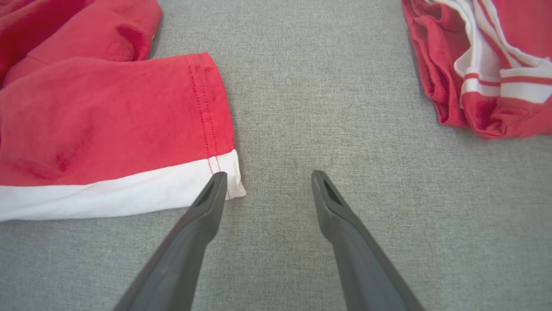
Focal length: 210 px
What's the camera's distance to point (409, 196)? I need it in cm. Around 13.1 cm.
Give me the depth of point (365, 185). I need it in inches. 5.3 in.
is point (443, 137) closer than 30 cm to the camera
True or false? True
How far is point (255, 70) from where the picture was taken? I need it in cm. About 16.7 cm.
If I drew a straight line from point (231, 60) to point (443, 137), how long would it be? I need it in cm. Just about 16.9 cm.
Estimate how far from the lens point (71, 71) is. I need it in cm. 13.0 cm from the camera.
